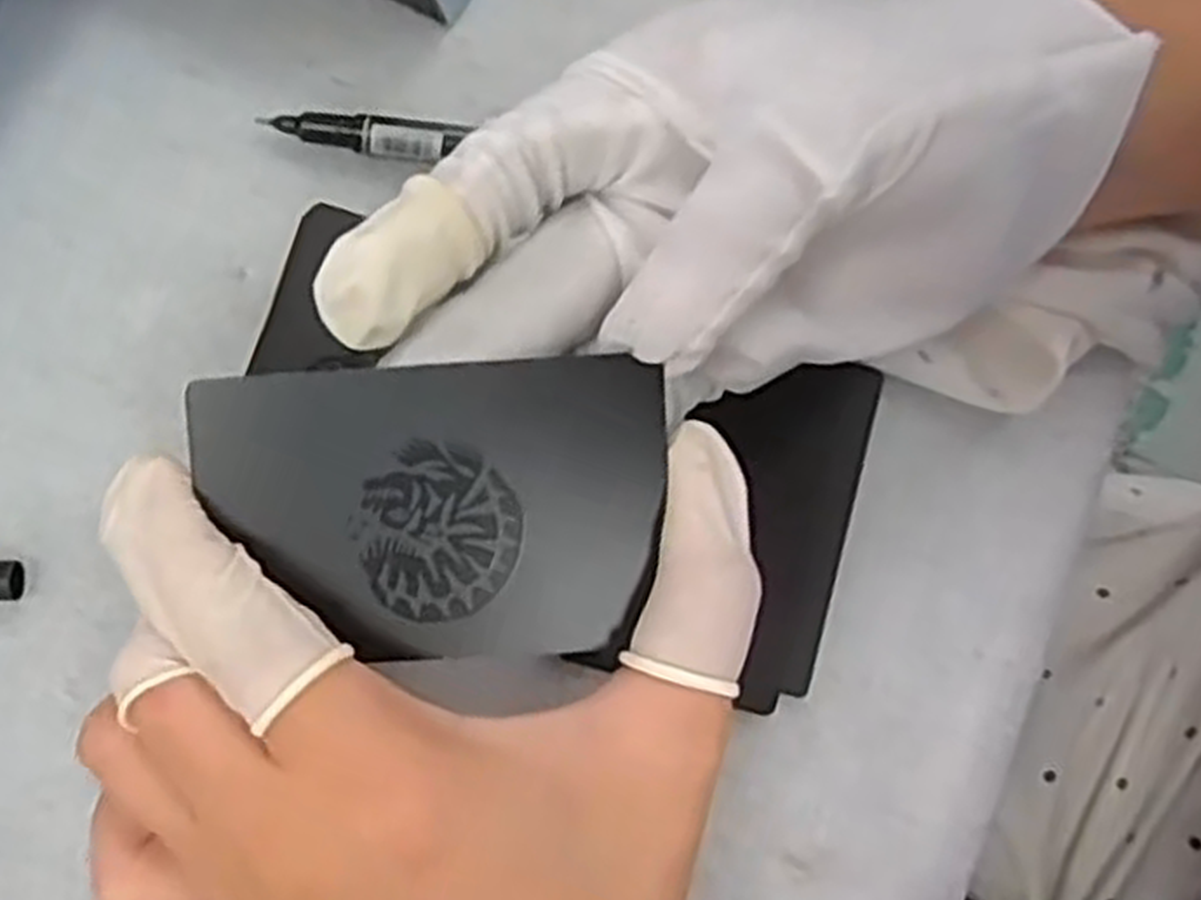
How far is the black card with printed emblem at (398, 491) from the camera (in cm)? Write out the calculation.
Opposite edges: (191, 485), (666, 458)
Real span: about 8.7 cm
Span in the image = sqrt((666 - 191)^2 + (485 - 458)^2) = 476 px
Focal length: about 1150 px
Distance from the camera = focal length * real span / span in the image = 1150 * 8.7 / 476 = 21.0 cm
